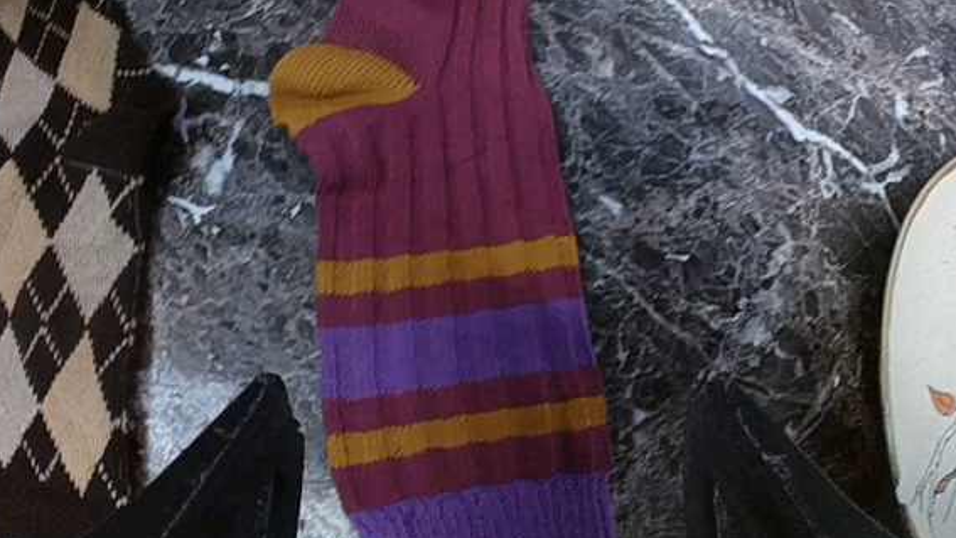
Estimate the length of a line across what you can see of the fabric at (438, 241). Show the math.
Real size ≈ 8.0 cm
Edges: (319, 256), (572, 226)
Size in the image = √((572 − 319)² + (256 − 226)²) = 255 px
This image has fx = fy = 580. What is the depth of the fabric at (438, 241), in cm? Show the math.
Distance = focal length × real size ÷ size in the image = 580 × 8.0 ÷ 255 = 18.2 cm
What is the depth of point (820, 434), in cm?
17.7
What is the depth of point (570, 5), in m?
0.210
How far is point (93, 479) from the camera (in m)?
0.146
